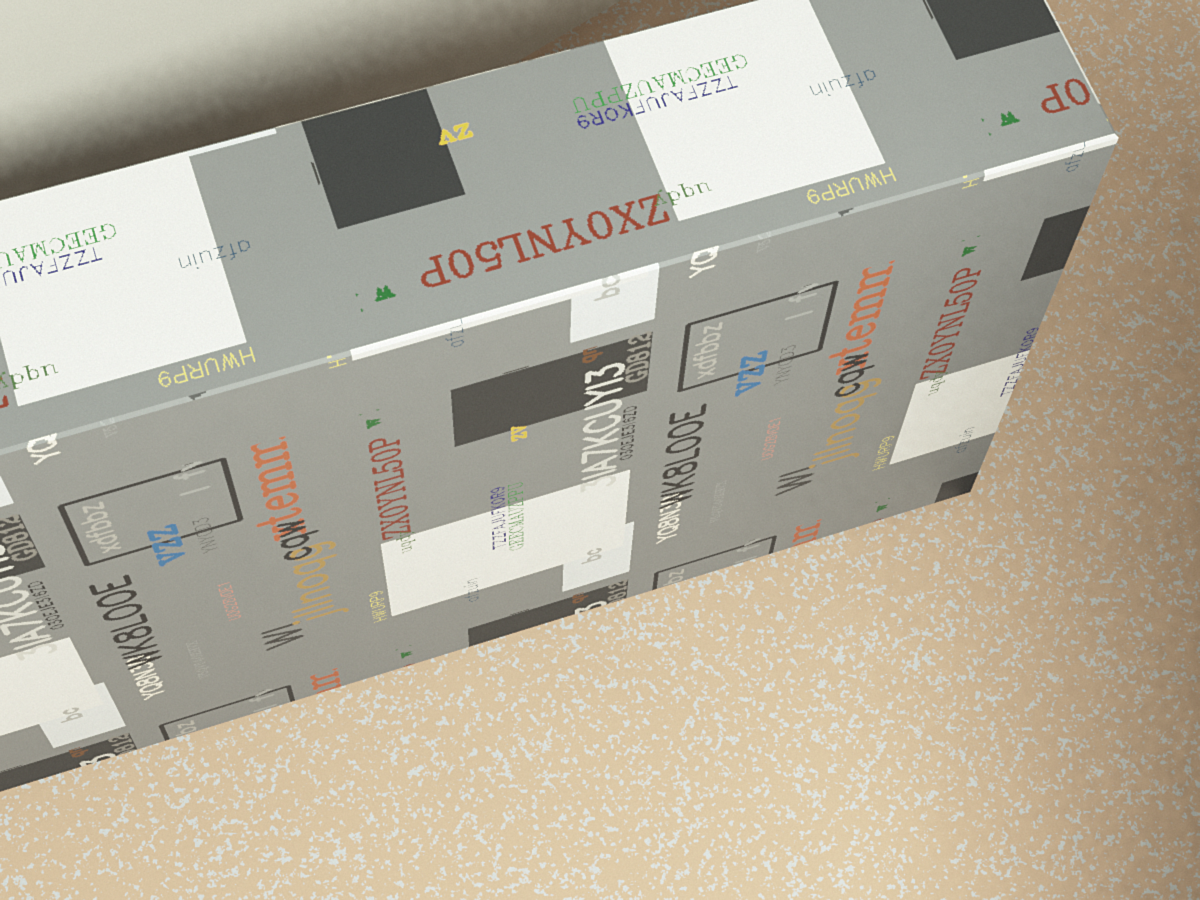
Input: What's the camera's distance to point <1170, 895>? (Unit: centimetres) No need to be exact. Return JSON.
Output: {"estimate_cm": 57}
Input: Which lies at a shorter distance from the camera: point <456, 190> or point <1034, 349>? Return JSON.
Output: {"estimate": "point <456, 190>"}
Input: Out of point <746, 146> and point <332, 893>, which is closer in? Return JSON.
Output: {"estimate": "point <746, 146>"}
